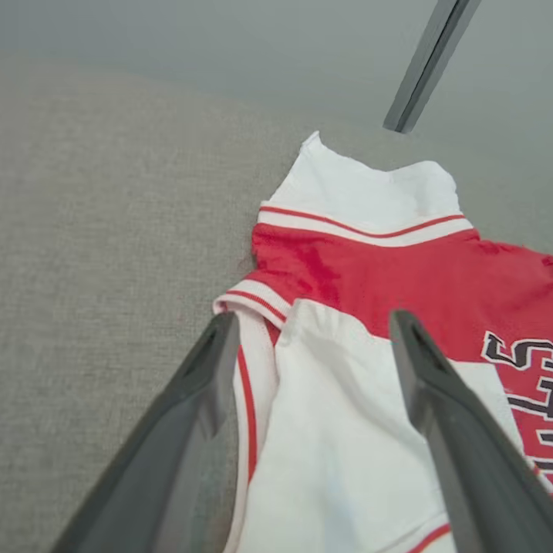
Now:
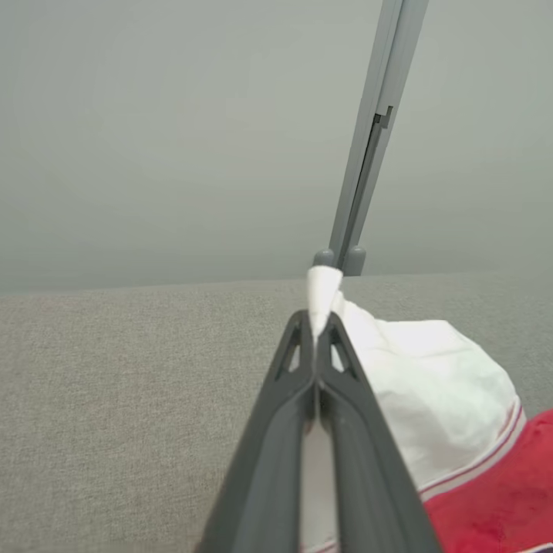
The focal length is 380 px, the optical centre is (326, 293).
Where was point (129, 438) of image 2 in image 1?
[194, 175]
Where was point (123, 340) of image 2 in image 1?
[191, 112]
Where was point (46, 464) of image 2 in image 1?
[122, 174]
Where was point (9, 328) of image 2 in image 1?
[87, 81]
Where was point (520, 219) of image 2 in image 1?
out of view
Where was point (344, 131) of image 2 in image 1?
out of view
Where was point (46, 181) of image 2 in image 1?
out of view
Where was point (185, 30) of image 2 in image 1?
out of view
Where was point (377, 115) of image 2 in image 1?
out of view
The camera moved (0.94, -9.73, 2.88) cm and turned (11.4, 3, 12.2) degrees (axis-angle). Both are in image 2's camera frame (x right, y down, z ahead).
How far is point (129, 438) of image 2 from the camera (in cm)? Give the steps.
Match in image 1: (194, 175)
Lens distortion: small
Corrected for the turn = (194, 175) rotated by (-11.4, -3, -12.2) degrees = (162, 284)
Disparity in y = 284 - 438 = -154 px
Pixels from centre = 284 - 293 = -9 px
Depth = (focal length * move down - pixels from centre * move ahead) / disparity = (380 * (-9.73) - (-9) * 2.88) / (-154) = (-3697.4 - (-25.92)) / (-154) = -3671.48 / (-154) = 23.8 cm
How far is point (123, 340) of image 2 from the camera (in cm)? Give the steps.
Match in image 1: (191, 112)
Lens distortion: small
Corrected for the turn = (191, 112) rotated by (-11.4, -3, -12.2) degrees = (151, 227)
Disparity in y = 227 - 340 = -113 px
Pixels from centre = 227 - 293 = -66 px
Depth = (focal length * move down - pixels from centre * move ahead) / disparity = (380 * (-9.73) - (-66) * 2.88) / (-113) = (-3697.4 - (-190.08)) / (-113) = -3507.32 / (-113) = 31.0 cm
